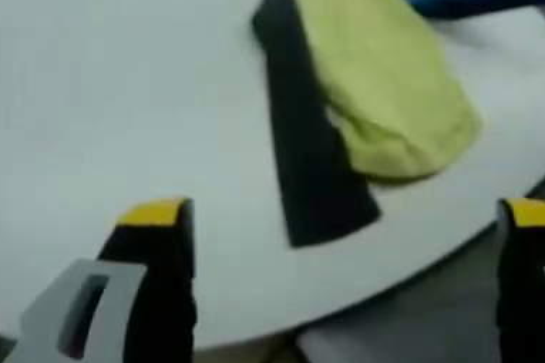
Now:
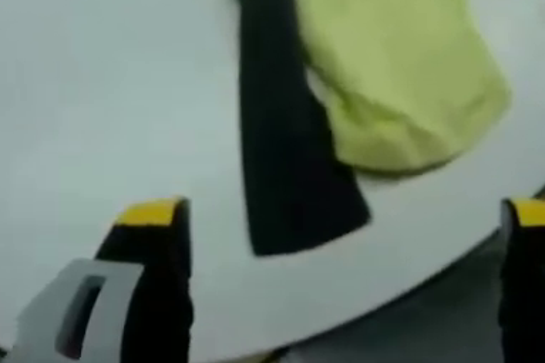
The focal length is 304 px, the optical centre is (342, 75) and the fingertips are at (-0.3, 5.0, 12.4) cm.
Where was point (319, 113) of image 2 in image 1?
[336, 135]
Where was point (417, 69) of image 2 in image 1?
[408, 103]
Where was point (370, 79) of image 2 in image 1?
[374, 108]
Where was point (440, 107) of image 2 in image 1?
[428, 131]
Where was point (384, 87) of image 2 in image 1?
[385, 114]
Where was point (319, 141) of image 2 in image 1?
[338, 156]
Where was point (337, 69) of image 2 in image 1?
[348, 101]
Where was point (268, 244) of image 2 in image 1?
[301, 237]
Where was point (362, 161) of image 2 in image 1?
[371, 170]
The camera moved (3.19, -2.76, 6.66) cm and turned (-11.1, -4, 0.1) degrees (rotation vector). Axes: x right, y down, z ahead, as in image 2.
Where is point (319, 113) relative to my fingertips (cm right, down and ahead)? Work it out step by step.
Match in image 1: (336, 135)
Lens distortion: small
With the camera's turn undone = (336, 135) rotated by (11.1, 4, -0.1) degrees = (357, 75)
Parallax in x = 357 - 319 = 38 px
Pixels from centre = 357 - 342 = 15 px
Depth = (focal length * move right - pixels from centre * move ahead) / parallax = (304 * 3.19 - 15 * 6.66) / 38 = (969.76 - 99.9) / 38 = 869.86 / 38 = 22.9 cm
Right of the camera = (x - centre x) * depth / focal length = (319 - 342) * 22.9 / 304 = -1.7 cm
Down from the camera = (y - centre y) * depth / focal length = (113 - 75) * 22.9 / 304 = 2.9 cm
From the fingertips = (right, down, depth) - fingertips = (-1.7, 2.9, 22.9) - (-0.3, 5.0, 12.4) = (-1.4, -2.1, 10.5) cm
Between the fingers? no
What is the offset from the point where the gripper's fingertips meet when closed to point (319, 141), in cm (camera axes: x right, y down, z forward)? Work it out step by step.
Match in image 1: (338, 156)
Lens distortion: small
With the camera's turn undone = (338, 156) rotated by (11.1, 4, -0.1) degrees = (359, 95)
Parallax in y = 95 - 141 = -46 px
Pixels from centre = 95 - 75 = 20 px
Depth = (focal length * move down - pixels from centre * move ahead) / parallax = (304 * (-2.76) - 20 * 6.66) / (-46) = (-839.04 - 133.2) / (-46) = -972.24 / (-46) = 21.1 cm
Right of the camera = (x - centre x) * depth / focal length = (319 - 342) * 21.1 / 304 = -1.6 cm
Down from the camera = (y - centre y) * depth / focal length = (141 - 75) * 21.1 / 304 = 4.6 cm
From the fingertips = (right, down, depth) - fingertips = (-1.6, 4.6, 21.1) - (-0.3, 5.0, 12.4) = (-1.3, -0.4, 8.7) cm
Between the fingers? no
